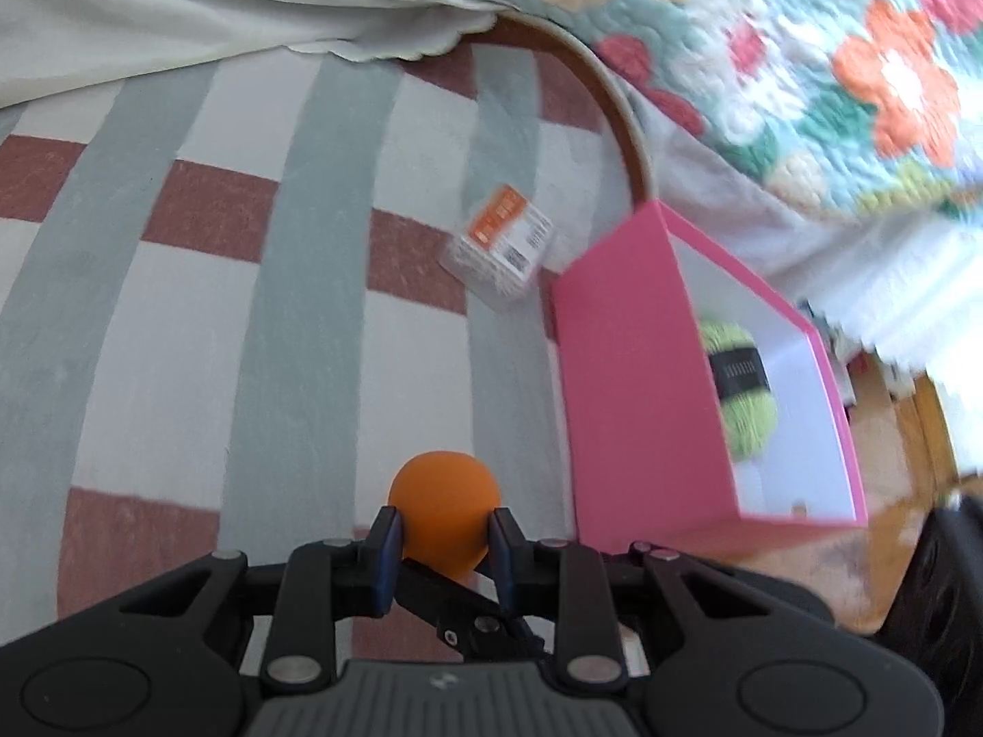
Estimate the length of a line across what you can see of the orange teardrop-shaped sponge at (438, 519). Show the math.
Actual span ~ 3.8 cm
Opposite edges: (423, 564), (462, 453)
Span in the image = sqrt((462 - 423)**2 + (564 - 453)**2) = 118 px
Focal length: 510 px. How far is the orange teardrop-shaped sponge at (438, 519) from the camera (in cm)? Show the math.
Distance from the camera = focal length * actual span / span in the image = 510 * 3.8 / 118 = 16.4 cm
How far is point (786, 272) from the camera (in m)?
0.501
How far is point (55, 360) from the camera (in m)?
0.192
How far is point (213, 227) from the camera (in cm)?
26.0
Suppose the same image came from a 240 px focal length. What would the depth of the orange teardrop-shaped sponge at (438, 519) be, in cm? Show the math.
Distance from the camera = focal length * actual span / span in the image = 240 * 3.8 / 118 = 7.7 cm
